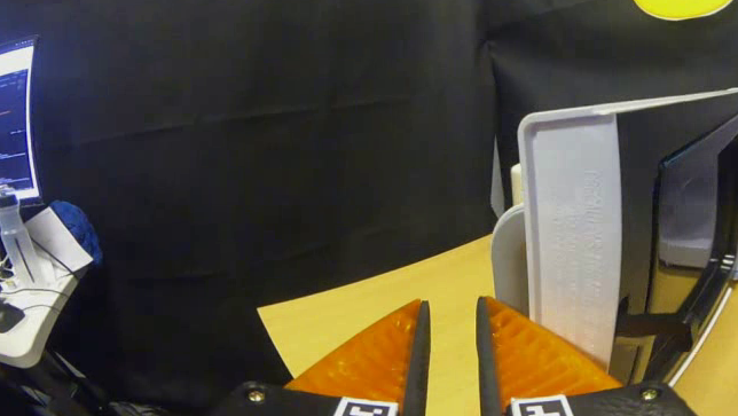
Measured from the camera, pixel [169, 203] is 74 cm away.
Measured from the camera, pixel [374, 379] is 10 cm away.
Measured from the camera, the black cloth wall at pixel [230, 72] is 73 cm away.
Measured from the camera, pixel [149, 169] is 71 cm away.
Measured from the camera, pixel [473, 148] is 99 cm away.
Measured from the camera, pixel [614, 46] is 65 cm away.
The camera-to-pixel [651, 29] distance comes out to 55 cm.
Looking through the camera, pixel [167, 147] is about 71 cm away.
